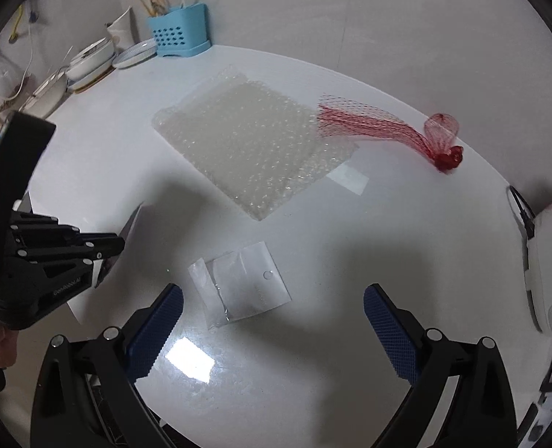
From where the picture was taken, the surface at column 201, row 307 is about 17.9 centimeters away.
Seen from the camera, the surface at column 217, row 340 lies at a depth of 16.7 centimeters.
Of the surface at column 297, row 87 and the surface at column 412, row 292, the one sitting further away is the surface at column 297, row 87.
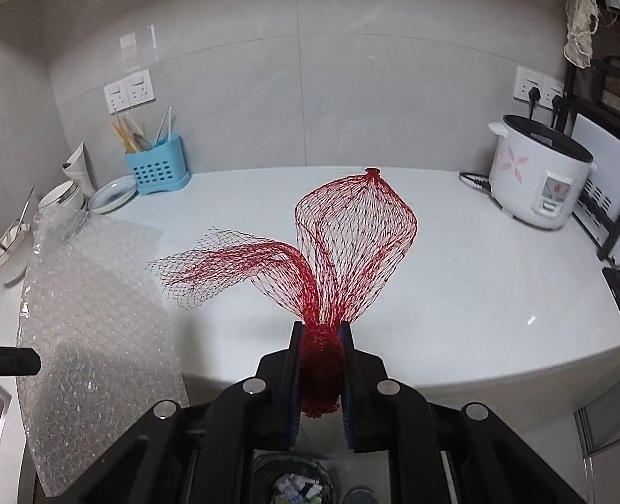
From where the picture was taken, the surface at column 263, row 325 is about 37.7 centimeters away.
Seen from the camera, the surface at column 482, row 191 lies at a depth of 60.8 centimeters.
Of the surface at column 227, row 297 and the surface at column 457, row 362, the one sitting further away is the surface at column 227, row 297.
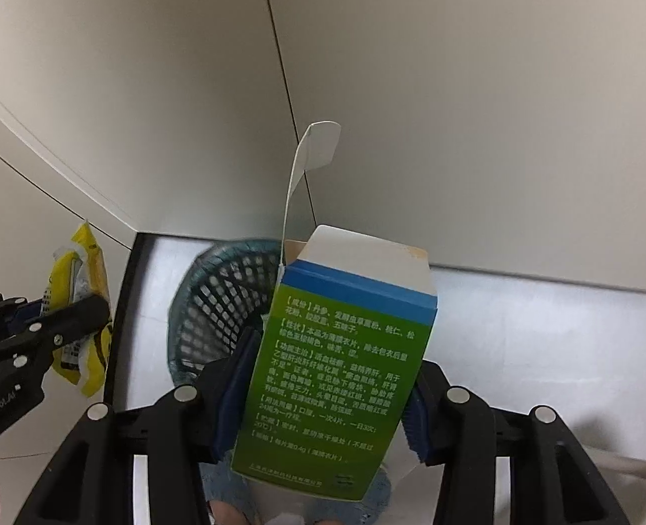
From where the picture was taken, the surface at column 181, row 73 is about 19.1 centimeters away.
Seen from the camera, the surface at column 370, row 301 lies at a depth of 7.9 centimeters.
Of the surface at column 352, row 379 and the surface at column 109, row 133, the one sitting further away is the surface at column 109, row 133.
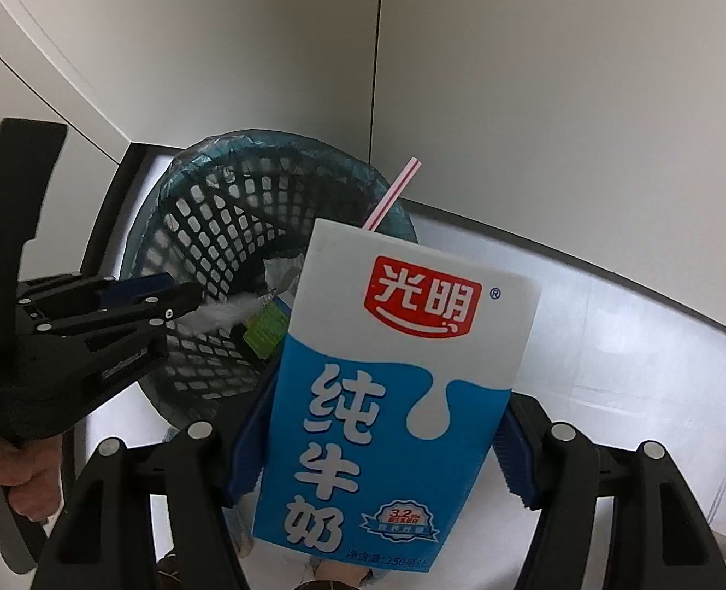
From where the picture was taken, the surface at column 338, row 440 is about 8.2 centimeters away.
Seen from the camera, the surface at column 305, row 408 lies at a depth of 8.1 centimeters.
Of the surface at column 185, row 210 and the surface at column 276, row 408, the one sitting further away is the surface at column 185, row 210.
